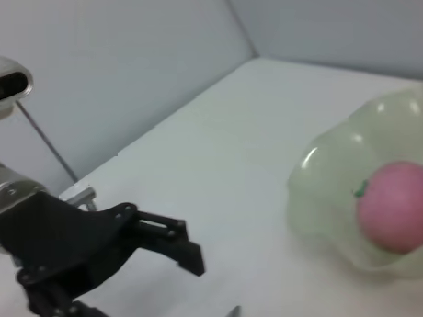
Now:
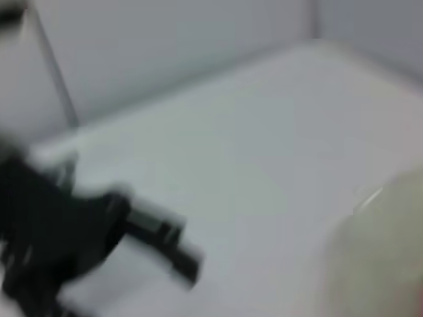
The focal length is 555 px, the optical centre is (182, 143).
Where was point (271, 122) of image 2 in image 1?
[234, 127]
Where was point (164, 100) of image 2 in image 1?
[144, 135]
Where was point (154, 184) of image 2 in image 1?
[148, 202]
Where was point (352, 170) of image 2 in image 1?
[302, 144]
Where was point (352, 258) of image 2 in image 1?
[300, 202]
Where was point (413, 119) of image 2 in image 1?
[343, 92]
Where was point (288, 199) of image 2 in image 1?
[256, 181]
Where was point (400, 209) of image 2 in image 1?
[333, 159]
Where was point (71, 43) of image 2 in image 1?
[53, 109]
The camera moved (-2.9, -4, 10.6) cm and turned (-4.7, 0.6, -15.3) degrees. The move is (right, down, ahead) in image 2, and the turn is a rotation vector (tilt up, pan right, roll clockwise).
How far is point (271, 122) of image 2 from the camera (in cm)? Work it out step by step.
Match in image 1: (234, 127)
Lens distortion: small
Without the rotation = (234, 127) rotated by (4.7, -0.6, 15.3) degrees = (237, 95)
Parallax in x = 237 - 271 = -34 px
Pixels from centre = 237 - 182 = 55 px
Depth = (focal length · move right - pixels from centre · move ahead) / parallax = (555 · (-2.9) - 55 · 10.6) / (-34) = (-1609.5 - 583) / (-34) = -2192.5 / (-34) = 64.5 cm
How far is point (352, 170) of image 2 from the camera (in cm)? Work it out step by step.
Match in image 1: (302, 144)
Lens distortion: small
Without the rotation = (302, 144) rotated by (4.7, -0.6, 15.3) degrees = (298, 130)
Parallax in x = 298 - 352 = -54 px
Pixels from centre = 298 - 182 = 116 px
Depth = (focal length · move right - pixels from centre · move ahead) / parallax = (555 · (-2.9) - 116 · 10.6) / (-54) = (-1609.5 - 1229.6) / (-54) = -2839.1 / (-54) = 52.6 cm
